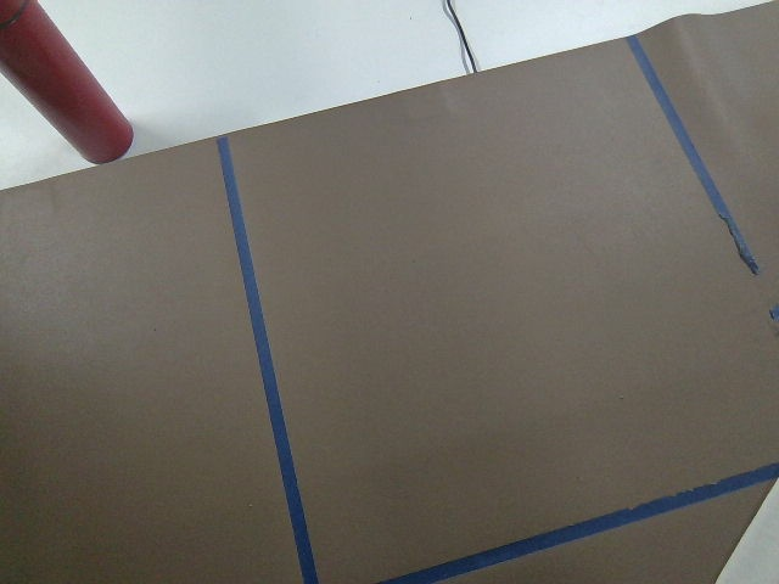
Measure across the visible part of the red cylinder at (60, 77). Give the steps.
Physical size ~ 5.9 cm
Edge pixels: (30, 101), (82, 62)
Size in the image = sqrt((82 - 30)**2 + (101 - 62)**2) = 65 px
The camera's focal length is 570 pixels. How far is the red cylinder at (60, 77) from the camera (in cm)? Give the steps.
Distance = focal length * physical size / size in the image = 570 * 5.9 / 65 = 51.7 cm
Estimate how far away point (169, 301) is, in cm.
46.8
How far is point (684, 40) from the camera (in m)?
0.539
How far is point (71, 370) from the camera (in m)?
0.451
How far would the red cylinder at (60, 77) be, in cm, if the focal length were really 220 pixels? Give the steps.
Distance = focal length * physical size / size in the image = 220 * 5.9 / 65 = 20.0 cm
